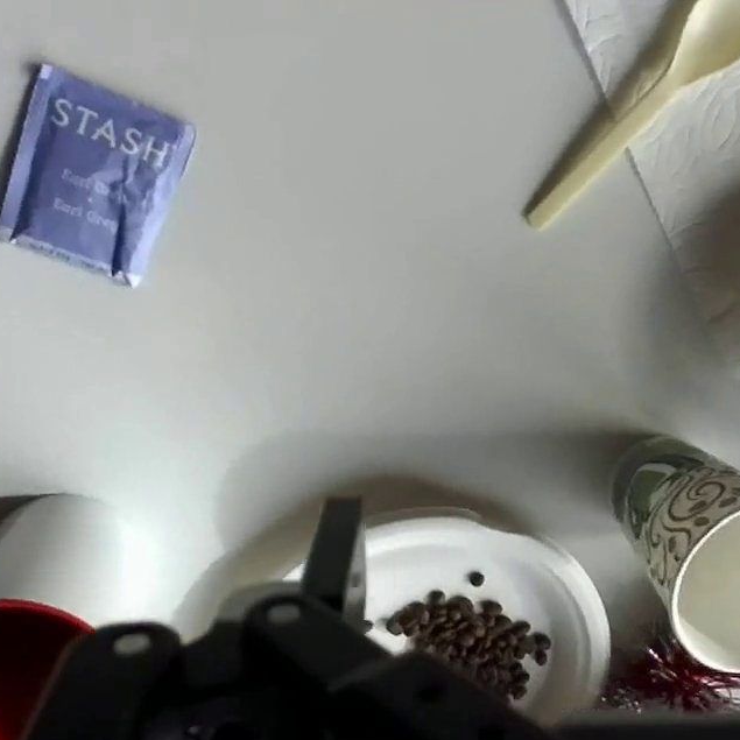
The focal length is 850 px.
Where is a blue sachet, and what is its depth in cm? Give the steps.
Location: (101, 147)
Edge pixels: (61, 257), (120, 95)
Apparent size = sqrt((120 - 61)^2 + (257 - 95)^2) = 172 px
Real size: about 7.5 cm
Depth = focal length * real size / apparent size = 850 * 7.5 / 172 = 37.1 cm
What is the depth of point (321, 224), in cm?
40.0
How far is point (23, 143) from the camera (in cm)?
36.3
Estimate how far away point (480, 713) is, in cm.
8.8
